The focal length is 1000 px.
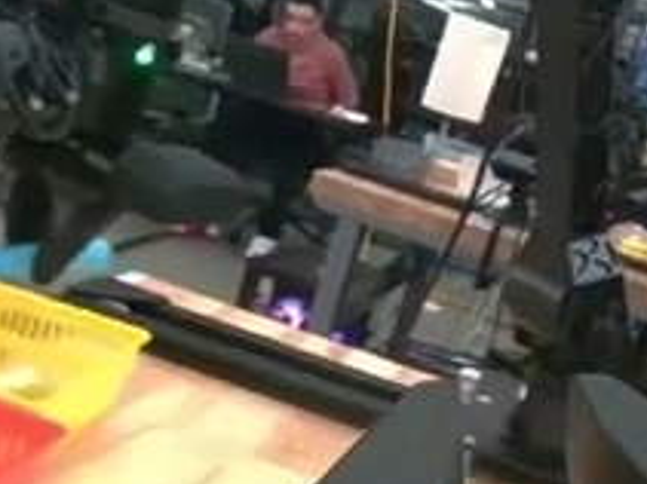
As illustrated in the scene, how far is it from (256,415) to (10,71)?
0.319 metres

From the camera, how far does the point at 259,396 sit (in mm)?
736

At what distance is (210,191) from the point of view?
0.485 meters

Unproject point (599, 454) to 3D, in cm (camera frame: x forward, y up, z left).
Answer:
(8.9, -2.0, -2.6)

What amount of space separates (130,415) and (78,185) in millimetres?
193

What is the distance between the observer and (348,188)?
2.040 metres

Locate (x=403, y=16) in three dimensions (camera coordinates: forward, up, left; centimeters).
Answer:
(436.6, 98.8, -35.7)

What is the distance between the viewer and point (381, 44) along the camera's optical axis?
4413 mm

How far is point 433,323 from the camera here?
3.248 meters

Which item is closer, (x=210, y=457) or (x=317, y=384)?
(x=210, y=457)

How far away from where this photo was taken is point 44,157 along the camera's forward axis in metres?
0.513

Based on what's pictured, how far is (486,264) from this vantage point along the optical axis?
1.951 m

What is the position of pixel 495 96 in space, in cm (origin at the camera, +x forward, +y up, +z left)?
(242.5, 35.8, -42.6)

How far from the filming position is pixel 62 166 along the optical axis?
0.507m

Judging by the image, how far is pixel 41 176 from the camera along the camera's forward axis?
52.4cm

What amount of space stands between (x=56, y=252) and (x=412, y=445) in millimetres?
476

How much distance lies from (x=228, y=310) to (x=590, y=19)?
446mm

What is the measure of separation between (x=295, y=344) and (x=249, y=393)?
145 mm

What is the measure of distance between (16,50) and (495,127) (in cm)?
205.5
